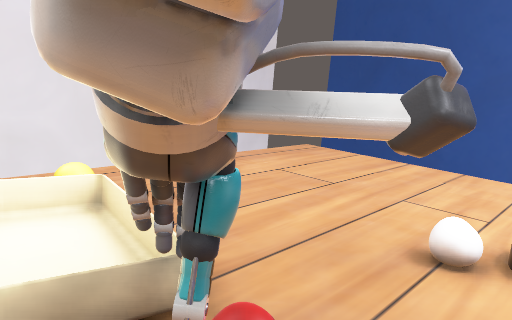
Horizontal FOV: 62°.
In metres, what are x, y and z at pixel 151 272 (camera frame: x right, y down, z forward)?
(-0.057, 0.061, 0.232)

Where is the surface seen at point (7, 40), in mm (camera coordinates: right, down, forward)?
(-930, -447, 1595)

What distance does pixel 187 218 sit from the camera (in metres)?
0.151

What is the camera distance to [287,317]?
0.828ft

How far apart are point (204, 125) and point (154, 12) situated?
0.035 metres

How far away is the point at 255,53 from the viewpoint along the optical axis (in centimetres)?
10.4

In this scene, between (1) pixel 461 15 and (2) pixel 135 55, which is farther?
(1) pixel 461 15

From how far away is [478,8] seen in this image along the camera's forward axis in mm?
1945

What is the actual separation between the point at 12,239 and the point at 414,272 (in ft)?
1.004

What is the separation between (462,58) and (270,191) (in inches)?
72.21

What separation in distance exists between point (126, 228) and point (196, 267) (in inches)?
8.50

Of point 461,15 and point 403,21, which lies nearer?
point 461,15

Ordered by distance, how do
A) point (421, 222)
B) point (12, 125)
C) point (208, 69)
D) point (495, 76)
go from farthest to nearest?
point (495, 76)
point (12, 125)
point (421, 222)
point (208, 69)

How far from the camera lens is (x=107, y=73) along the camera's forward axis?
3.84 inches

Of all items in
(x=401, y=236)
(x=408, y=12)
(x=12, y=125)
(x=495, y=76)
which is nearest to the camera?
(x=401, y=236)

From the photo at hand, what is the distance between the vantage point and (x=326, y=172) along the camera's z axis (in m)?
0.671

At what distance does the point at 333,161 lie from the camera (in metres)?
0.771

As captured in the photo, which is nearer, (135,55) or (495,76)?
(135,55)

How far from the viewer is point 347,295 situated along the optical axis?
0.934 feet

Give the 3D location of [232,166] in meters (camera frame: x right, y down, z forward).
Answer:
(-0.009, 0.002, 0.155)

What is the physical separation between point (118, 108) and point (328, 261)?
0.260 meters

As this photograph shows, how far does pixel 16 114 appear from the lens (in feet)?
5.468

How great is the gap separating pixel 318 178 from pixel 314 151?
246 millimetres
